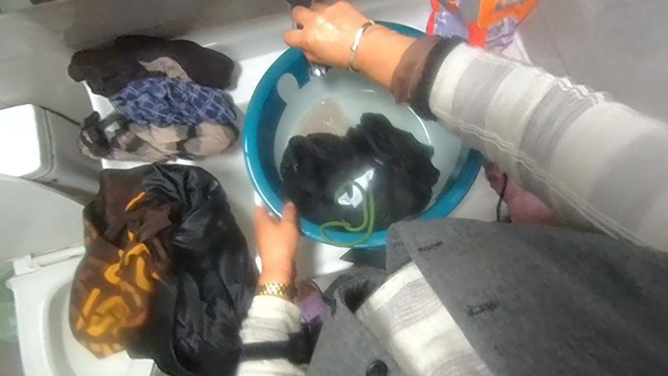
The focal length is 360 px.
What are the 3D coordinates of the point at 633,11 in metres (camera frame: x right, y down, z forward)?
(0.396, -0.234, 0.476)

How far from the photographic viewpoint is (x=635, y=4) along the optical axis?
472 mm

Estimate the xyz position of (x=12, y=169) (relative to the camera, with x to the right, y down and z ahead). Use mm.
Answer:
(-646, -37, 723)

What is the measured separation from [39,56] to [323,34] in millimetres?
503

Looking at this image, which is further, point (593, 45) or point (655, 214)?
point (593, 45)

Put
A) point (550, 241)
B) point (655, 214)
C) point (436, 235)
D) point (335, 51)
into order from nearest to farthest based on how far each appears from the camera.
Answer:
point (655, 214), point (550, 241), point (436, 235), point (335, 51)

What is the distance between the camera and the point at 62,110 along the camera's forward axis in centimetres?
77.0

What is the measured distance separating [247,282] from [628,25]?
66.1 centimetres

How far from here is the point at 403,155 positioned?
62.0 cm

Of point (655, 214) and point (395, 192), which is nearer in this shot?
point (655, 214)

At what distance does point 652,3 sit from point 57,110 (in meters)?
1.032

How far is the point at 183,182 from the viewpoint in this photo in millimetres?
548

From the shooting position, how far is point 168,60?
0.603 m

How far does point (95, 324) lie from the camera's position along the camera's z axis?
0.538m

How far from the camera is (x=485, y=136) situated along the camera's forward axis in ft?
1.128

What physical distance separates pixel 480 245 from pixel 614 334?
0.349 feet

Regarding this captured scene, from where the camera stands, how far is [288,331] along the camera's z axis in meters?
0.420

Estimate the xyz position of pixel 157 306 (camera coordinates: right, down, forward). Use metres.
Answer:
(-0.266, 0.179, 0.543)

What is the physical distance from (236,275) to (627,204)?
0.509m

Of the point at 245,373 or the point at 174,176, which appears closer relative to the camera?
the point at 245,373

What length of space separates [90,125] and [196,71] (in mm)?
192

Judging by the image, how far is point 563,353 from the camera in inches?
7.42

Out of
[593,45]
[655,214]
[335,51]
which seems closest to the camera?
[655,214]
